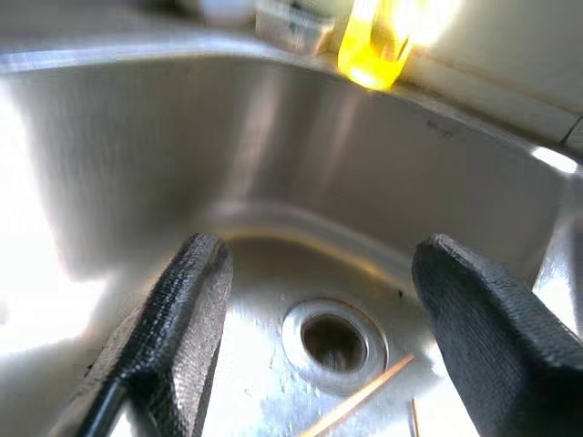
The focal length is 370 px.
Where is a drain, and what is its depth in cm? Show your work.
Position in the image: (335, 340)
Opposite edges: (294, 306), (368, 380)
Apparent size = sqrt((368 - 294)^2 + (380 - 306)^2) = 105 px
Real size ≈ 9.8 cm
Depth = focal length * real size / apparent size = 370 * 9.8 / 105 = 34.5 cm
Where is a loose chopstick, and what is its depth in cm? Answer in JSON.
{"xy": [355, 397], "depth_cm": 32.2}
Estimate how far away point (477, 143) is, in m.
0.36
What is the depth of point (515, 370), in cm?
6.2
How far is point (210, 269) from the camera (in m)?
0.08
